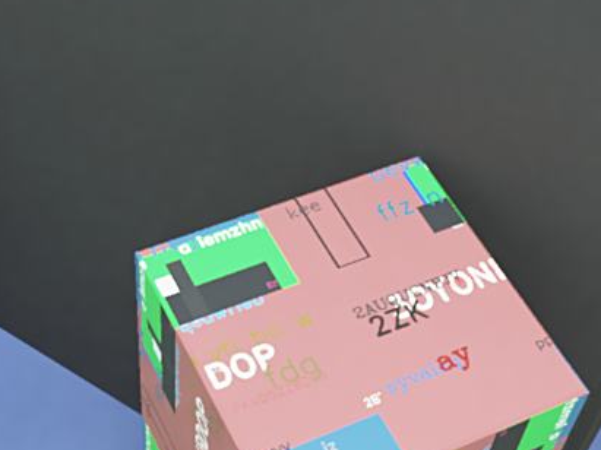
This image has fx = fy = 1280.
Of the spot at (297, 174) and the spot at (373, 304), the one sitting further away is the spot at (297, 174).
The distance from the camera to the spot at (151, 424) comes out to 32.5 centimeters.
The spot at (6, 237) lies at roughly 45.5 centimeters from the camera.
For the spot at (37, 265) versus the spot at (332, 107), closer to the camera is the spot at (332, 107).
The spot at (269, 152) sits 33.7 centimeters from the camera.
